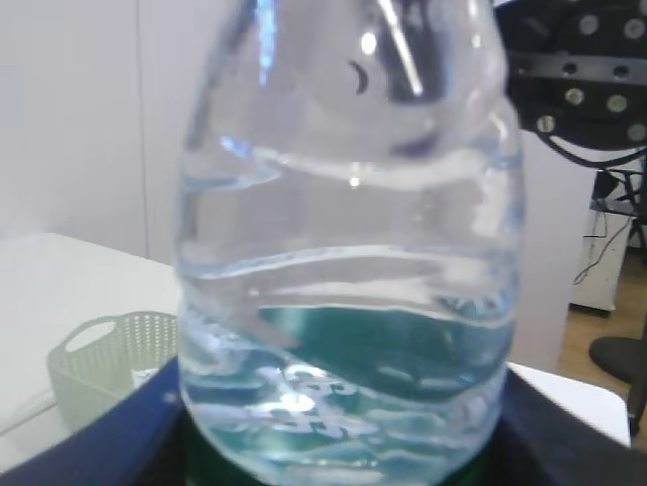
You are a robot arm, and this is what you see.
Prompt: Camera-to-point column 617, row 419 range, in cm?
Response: 63.0 cm

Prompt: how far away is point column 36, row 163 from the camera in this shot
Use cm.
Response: 111.0 cm

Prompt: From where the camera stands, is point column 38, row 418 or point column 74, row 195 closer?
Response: point column 38, row 418

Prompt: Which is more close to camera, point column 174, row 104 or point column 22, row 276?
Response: point column 22, row 276

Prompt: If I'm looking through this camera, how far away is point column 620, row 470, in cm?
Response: 6.3 cm

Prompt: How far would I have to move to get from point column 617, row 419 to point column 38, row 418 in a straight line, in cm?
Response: 68.9 cm

